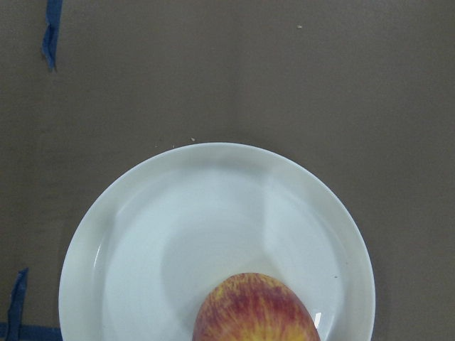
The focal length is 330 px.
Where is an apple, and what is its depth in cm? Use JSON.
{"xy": [252, 307], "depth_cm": 16.0}
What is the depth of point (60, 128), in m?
0.215
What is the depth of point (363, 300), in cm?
20.6
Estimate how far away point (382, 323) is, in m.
0.218
